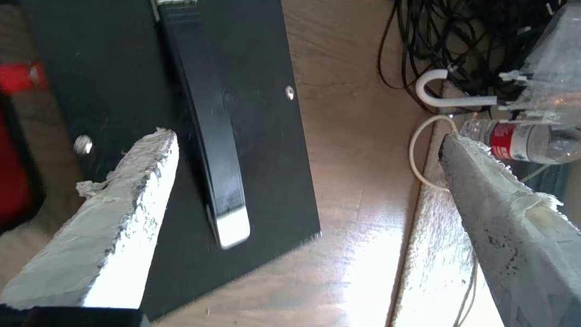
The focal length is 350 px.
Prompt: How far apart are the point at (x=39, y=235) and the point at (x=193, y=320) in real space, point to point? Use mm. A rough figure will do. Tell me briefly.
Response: Straight line: 191 mm.

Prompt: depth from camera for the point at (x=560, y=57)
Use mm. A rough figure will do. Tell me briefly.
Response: Estimated at 425 mm.

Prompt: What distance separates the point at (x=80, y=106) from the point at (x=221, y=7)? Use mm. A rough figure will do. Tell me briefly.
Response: Around 108 mm, point to point.

